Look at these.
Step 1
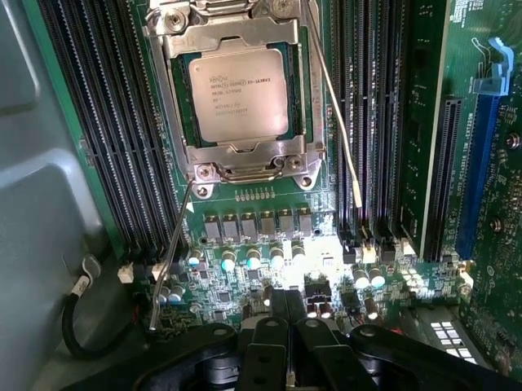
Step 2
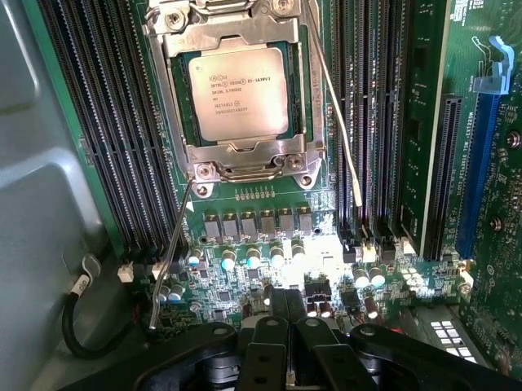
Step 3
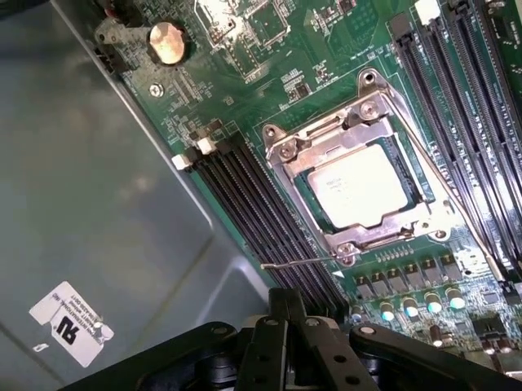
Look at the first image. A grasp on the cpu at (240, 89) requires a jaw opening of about 43 mm.
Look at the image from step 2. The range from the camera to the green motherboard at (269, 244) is 190 mm.
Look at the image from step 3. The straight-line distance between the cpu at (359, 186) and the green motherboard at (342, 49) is 68 mm.
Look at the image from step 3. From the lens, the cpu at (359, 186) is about 170 mm away.
